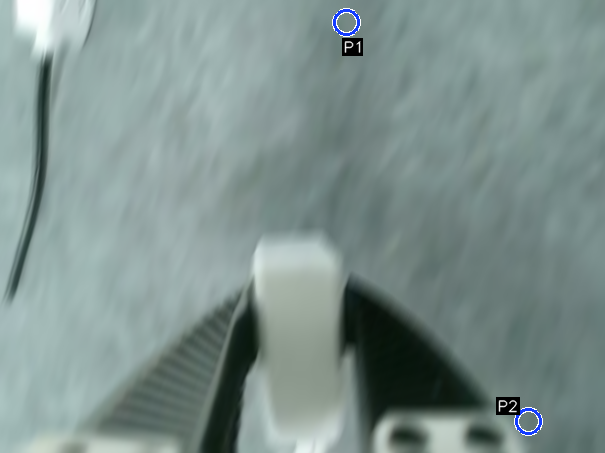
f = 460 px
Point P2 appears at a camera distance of 15.5 cm.
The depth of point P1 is 14.8 cm.
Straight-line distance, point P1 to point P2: 14.3 cm.
